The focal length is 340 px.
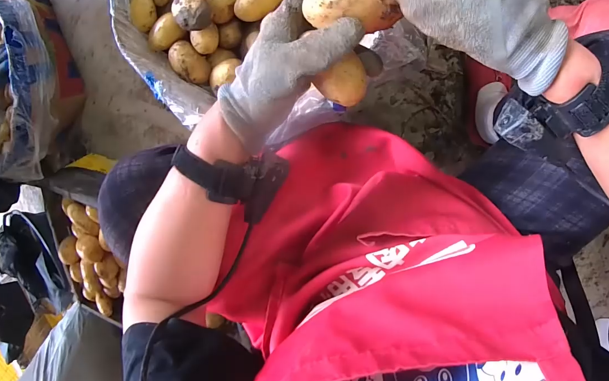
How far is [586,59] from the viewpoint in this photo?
155 millimetres

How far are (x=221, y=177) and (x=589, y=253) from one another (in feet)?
3.221

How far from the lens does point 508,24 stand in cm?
16.0

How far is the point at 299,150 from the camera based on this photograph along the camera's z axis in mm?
452

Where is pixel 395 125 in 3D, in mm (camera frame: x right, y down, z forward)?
(187, -134, 680)

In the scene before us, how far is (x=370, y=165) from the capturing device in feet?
1.590

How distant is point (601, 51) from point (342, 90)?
0.257m

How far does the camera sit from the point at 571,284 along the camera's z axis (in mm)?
344

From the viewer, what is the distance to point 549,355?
15.7cm

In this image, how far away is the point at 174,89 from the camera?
47.5 centimetres

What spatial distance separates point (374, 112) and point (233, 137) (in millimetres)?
461

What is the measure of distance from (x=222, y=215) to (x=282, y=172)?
0.072 m

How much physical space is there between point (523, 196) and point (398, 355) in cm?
26.1

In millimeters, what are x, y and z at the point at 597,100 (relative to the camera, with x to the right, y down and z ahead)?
(191, -59, 159)

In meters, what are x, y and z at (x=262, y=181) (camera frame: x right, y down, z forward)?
(-0.041, -0.008, 0.328)

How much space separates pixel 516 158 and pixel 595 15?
40.8 cm

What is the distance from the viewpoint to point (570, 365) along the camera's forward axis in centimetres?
14.6

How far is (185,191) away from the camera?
0.287m
